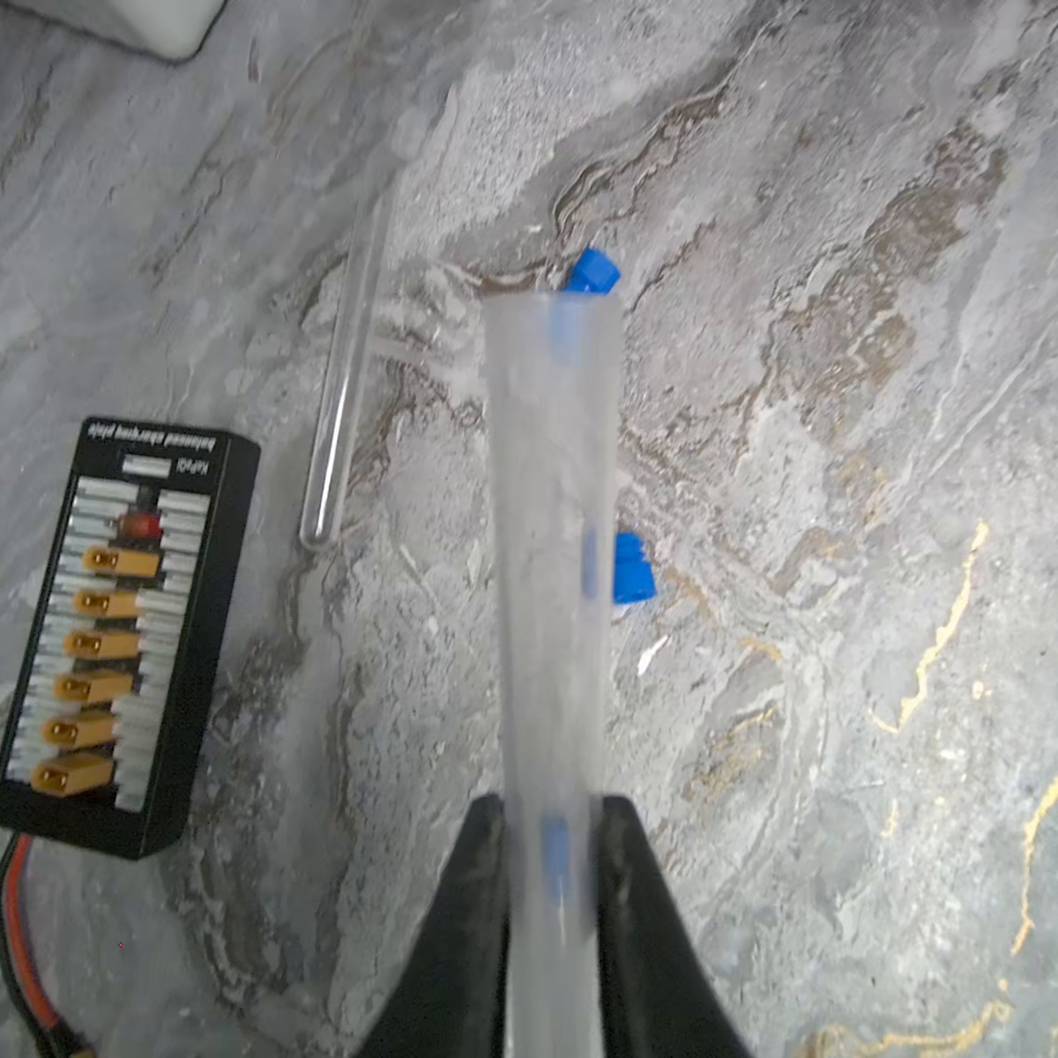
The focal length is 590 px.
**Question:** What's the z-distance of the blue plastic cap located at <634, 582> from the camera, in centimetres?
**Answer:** 19.1 centimetres.

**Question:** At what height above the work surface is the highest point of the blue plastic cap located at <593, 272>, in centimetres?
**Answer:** 1.5 centimetres.

